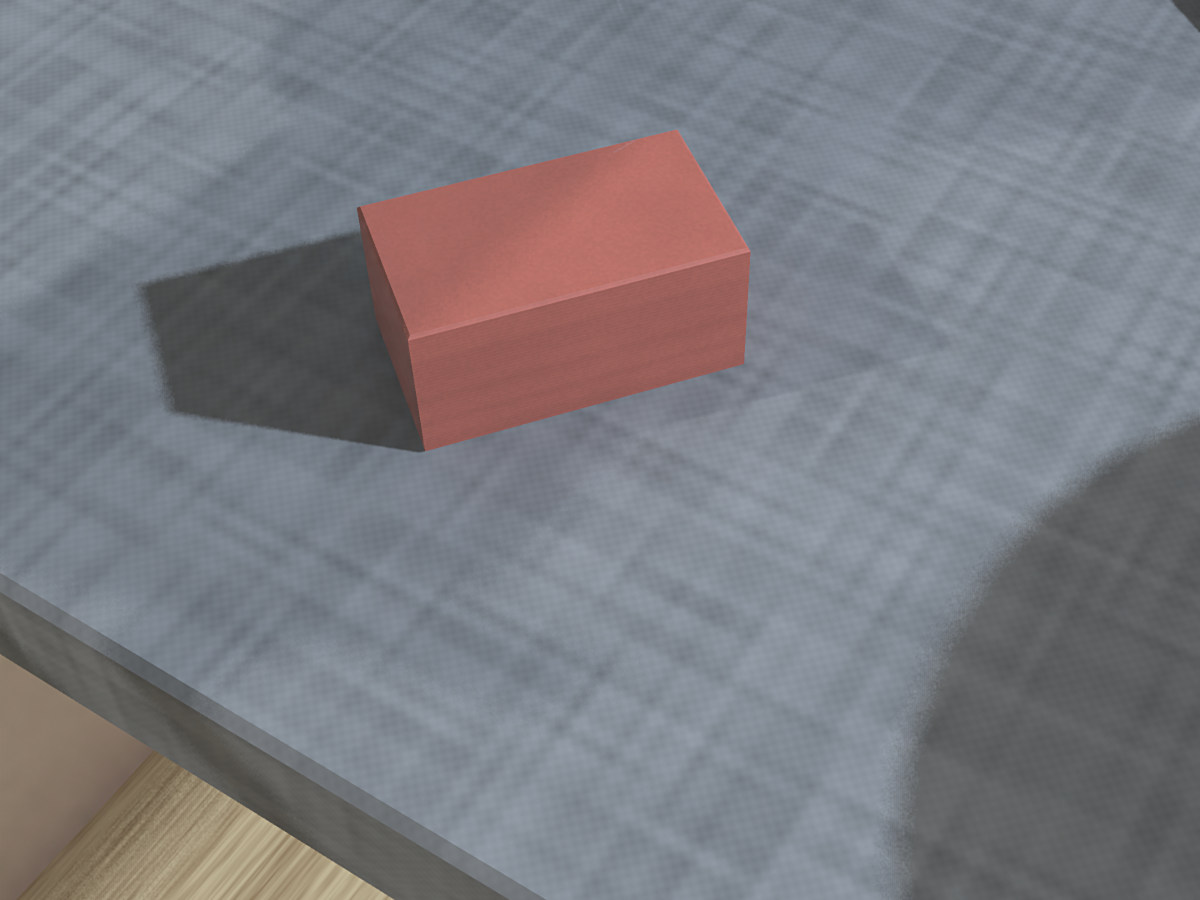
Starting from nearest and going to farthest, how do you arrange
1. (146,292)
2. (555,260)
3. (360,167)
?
(555,260) < (146,292) < (360,167)

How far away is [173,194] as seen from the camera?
0.33 meters

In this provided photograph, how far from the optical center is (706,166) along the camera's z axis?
1.090ft

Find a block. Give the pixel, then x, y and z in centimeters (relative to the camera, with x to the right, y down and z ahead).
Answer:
(555,286), at (-0.7, -2.6, 27.2)

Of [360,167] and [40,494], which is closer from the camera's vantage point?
[40,494]

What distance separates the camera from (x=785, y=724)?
0.25 m

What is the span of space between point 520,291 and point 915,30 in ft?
0.44

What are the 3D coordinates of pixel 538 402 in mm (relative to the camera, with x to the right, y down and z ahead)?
(-10, -8, 286)

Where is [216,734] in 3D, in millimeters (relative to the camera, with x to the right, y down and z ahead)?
(-58, 43, 259)

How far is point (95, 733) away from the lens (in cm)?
126.4

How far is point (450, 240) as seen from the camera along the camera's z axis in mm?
279

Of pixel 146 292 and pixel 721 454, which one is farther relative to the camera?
pixel 146 292

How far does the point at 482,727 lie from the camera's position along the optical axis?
0.25m

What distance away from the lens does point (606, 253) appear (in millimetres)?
276

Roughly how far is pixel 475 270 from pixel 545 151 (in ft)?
0.23

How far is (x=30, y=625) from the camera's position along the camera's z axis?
0.28m

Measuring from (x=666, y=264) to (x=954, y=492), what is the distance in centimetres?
6.0

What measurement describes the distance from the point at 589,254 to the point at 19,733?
1.02 m
